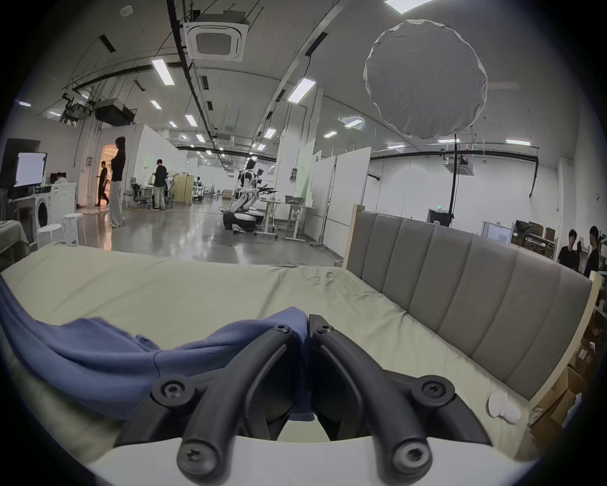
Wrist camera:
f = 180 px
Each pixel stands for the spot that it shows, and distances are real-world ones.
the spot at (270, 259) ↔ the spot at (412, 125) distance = 213 cm
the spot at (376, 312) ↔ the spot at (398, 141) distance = 970 cm
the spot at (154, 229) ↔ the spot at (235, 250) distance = 199 cm
